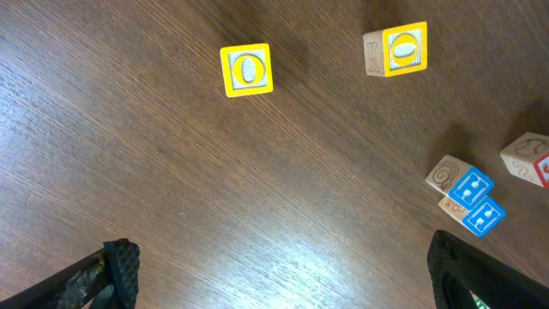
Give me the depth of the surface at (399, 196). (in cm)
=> 25.5
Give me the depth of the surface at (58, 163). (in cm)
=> 21.0
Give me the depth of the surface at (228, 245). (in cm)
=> 25.0
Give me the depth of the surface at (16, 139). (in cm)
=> 20.2
